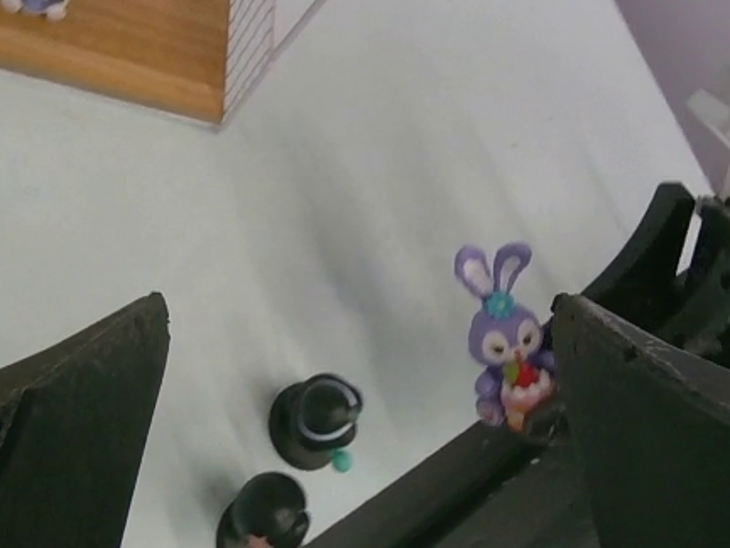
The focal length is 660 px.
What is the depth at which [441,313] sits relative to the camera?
1.448ft

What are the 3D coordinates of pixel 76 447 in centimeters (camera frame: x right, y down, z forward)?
(-4.6, 2.7, 10.6)

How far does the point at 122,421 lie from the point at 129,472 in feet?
0.039

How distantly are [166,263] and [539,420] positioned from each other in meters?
0.203

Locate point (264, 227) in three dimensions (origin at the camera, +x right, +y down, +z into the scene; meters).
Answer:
(-0.059, -0.028, 0.386)

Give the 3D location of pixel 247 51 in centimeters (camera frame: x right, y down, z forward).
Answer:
(-7.2, -13.6, 39.7)

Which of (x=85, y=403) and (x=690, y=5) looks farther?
(x=690, y=5)

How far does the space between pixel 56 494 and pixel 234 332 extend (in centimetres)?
26.1

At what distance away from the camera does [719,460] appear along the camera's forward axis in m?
0.081

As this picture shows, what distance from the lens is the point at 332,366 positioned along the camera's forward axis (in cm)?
38.5

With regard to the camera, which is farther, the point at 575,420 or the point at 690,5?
the point at 690,5

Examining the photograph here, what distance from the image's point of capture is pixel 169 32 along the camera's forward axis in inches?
14.67

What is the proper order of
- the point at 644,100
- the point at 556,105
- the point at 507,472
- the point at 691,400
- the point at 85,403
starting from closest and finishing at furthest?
the point at 691,400 < the point at 85,403 < the point at 507,472 < the point at 556,105 < the point at 644,100

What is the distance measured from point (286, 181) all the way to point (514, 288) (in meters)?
0.190

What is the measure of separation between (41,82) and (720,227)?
1.106 feet

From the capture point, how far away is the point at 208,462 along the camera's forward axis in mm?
333

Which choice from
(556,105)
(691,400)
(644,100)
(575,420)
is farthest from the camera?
(644,100)

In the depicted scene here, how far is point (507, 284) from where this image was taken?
318mm

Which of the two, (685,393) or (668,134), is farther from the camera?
(668,134)

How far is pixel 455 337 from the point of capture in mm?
442

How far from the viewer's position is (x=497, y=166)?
0.513 m

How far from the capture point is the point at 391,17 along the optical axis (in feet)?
1.628
